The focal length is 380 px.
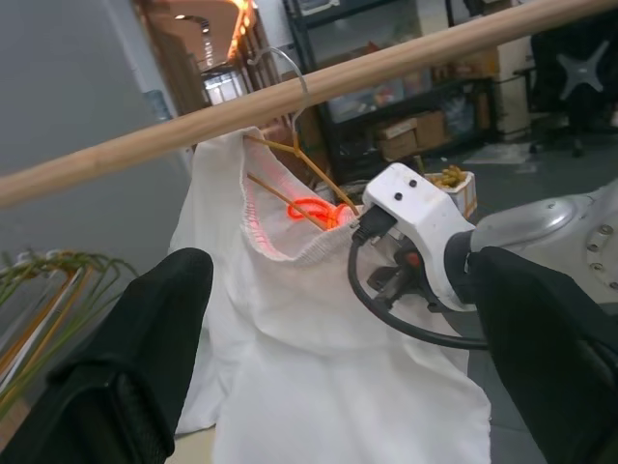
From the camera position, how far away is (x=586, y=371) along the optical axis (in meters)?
0.062

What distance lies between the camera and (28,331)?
1.245 feet

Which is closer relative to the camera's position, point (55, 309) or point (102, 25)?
point (55, 309)

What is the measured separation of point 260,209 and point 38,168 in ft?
0.629

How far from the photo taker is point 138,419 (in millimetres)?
63

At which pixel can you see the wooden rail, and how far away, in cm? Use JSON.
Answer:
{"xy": [146, 145], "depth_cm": 31.0}

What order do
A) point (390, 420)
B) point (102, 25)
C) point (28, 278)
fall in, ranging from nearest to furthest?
1. point (390, 420)
2. point (28, 278)
3. point (102, 25)

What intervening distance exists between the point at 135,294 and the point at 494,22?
329 mm

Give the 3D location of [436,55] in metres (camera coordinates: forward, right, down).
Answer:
(0.288, 0.097, -0.136)

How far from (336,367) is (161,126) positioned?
26.2 cm

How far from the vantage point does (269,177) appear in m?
0.384

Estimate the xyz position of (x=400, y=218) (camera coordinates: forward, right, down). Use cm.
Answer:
(23.7, 5.6, -1.0)

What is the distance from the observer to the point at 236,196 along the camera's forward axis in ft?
1.234

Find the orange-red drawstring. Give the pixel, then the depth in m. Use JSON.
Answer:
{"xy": [319, 209], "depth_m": 0.373}

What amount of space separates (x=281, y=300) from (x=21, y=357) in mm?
252

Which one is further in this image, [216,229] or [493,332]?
[216,229]

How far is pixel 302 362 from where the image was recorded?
1.207 feet

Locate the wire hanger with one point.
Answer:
(325,179)

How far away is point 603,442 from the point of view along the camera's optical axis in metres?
0.062

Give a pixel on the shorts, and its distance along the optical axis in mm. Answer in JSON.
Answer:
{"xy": [291, 320], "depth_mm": 366}

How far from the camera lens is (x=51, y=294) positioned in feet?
1.371
